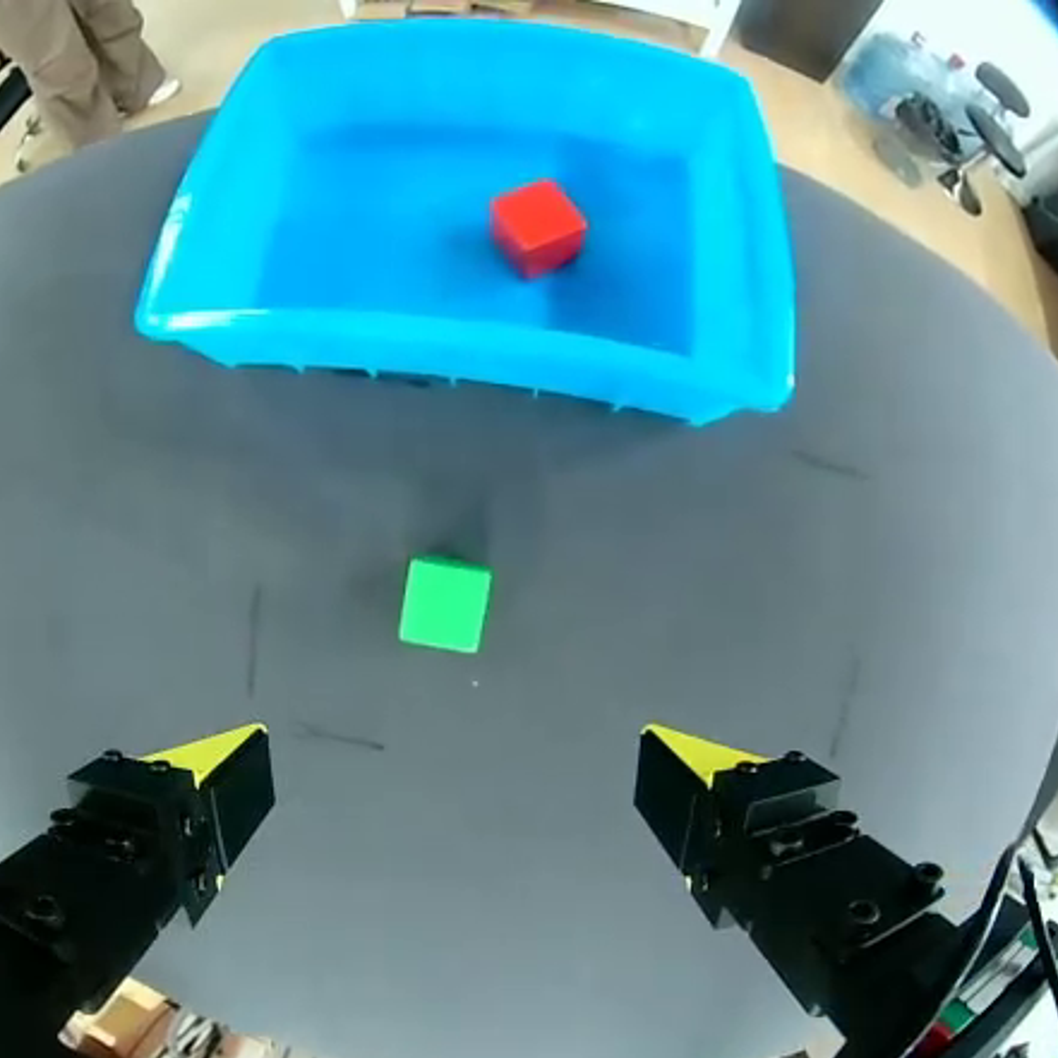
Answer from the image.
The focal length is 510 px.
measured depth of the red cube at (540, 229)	7 inches
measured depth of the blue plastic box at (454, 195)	8 inches
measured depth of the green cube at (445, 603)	7 inches
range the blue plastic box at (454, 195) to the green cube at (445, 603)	7 inches
